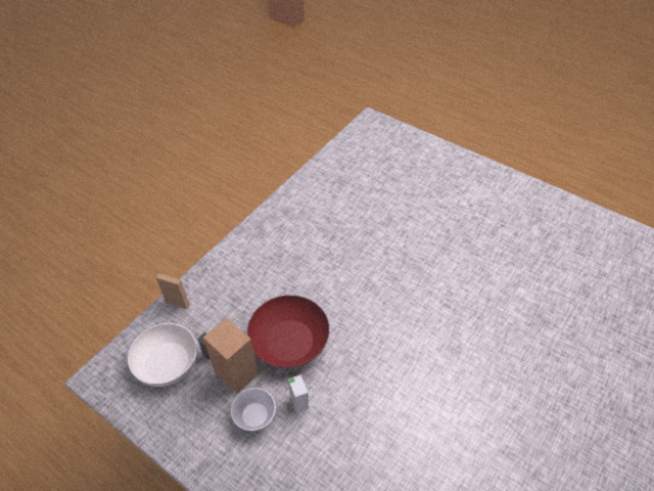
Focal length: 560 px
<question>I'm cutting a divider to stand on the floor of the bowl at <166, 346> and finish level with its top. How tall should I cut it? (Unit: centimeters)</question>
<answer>4 cm.</answer>
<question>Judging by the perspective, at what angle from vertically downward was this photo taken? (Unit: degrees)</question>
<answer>40 deg.</answer>
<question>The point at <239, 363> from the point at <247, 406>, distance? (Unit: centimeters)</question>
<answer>10 cm.</answer>
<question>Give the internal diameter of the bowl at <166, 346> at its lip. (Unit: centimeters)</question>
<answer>13 cm.</answer>
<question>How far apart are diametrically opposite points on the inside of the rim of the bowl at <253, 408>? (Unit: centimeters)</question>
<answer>8 cm.</answer>
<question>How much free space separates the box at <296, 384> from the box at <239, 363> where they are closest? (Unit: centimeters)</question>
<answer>8 cm.</answer>
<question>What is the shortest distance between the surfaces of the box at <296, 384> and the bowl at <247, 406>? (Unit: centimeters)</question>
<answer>3 cm.</answer>
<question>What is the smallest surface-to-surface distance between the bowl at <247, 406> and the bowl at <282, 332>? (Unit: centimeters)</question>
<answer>5 cm.</answer>
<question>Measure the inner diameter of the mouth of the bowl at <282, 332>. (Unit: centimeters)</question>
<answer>17 cm.</answer>
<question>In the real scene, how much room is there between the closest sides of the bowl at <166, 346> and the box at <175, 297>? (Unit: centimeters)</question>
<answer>6 cm.</answer>
